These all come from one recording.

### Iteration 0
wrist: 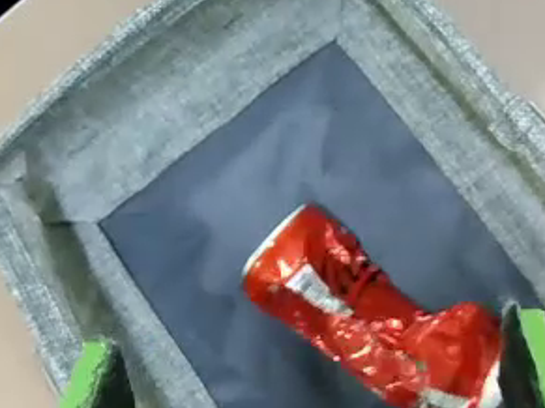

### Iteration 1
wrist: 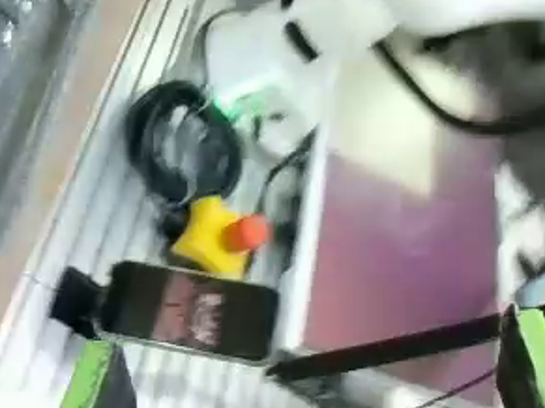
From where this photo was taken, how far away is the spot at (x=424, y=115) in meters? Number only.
1.123
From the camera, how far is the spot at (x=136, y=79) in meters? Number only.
0.800
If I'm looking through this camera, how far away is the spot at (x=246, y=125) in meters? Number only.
0.878
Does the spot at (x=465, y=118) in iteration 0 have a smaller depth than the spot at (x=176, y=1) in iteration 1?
Yes.
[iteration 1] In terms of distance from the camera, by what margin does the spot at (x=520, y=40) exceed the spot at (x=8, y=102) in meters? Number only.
2.067
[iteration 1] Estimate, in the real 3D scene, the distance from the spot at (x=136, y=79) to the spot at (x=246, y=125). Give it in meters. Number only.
0.160
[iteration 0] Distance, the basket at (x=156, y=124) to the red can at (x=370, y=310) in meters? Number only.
0.147
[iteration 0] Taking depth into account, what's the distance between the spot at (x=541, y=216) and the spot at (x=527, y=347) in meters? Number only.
0.193
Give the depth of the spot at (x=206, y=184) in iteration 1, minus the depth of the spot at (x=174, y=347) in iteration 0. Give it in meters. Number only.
0.473
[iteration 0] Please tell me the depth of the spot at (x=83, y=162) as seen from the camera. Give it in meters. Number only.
0.348
